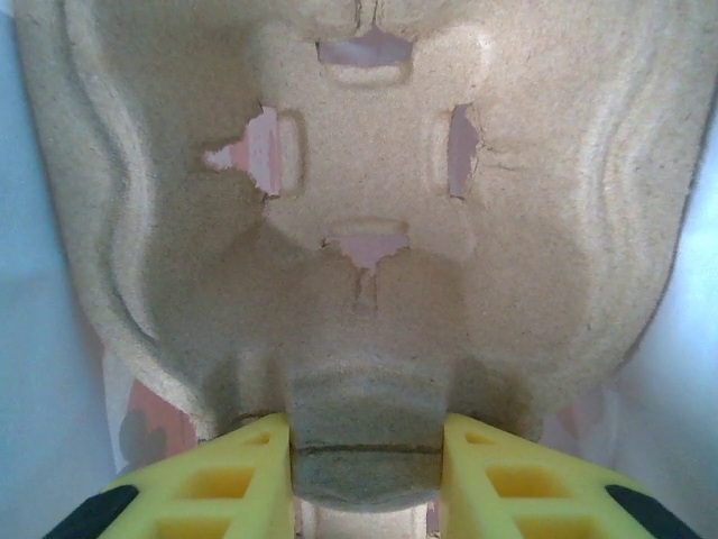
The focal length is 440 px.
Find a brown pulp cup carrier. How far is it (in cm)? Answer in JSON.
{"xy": [359, 191], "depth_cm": 11.0}
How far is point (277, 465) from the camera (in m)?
0.068
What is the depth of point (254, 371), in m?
0.088
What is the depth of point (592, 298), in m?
0.077
